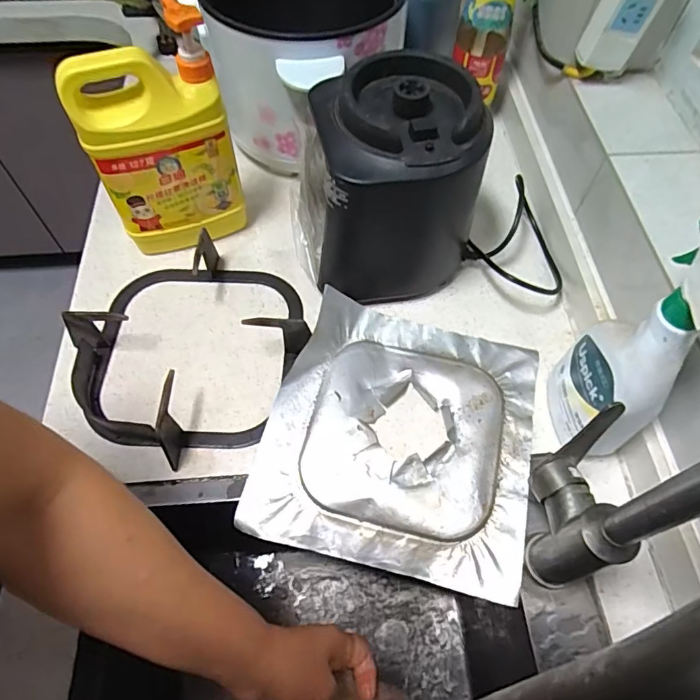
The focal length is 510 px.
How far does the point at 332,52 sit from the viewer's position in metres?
0.559

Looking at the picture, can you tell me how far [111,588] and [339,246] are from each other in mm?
355

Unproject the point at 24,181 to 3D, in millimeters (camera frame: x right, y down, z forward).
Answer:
(-904, -469, 1407)

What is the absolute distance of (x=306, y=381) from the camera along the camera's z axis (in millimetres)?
531

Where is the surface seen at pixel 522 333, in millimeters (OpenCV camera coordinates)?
(197, -19, 577)

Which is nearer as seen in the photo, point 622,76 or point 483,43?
point 622,76

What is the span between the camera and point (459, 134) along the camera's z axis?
0.447 metres

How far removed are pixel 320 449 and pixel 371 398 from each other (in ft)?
0.252

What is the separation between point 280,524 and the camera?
0.474 metres

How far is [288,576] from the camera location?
63.4cm

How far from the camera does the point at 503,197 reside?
0.704 meters

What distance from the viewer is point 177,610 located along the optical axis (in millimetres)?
337

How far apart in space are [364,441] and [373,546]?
0.320 ft

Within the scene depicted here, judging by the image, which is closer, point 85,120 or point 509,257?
point 85,120

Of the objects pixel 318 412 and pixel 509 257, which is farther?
pixel 509 257

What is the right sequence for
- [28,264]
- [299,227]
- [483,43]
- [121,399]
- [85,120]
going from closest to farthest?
[85,120], [121,399], [299,227], [483,43], [28,264]

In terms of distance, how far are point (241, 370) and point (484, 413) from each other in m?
0.260

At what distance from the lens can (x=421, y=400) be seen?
529 millimetres

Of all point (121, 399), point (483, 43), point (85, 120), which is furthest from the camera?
point (483, 43)

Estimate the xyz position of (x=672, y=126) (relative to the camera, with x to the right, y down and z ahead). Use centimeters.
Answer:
(36.0, -25.0, 56.6)

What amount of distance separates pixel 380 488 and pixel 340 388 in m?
0.109

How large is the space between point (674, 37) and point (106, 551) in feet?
2.481

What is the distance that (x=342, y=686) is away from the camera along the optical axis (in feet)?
1.399
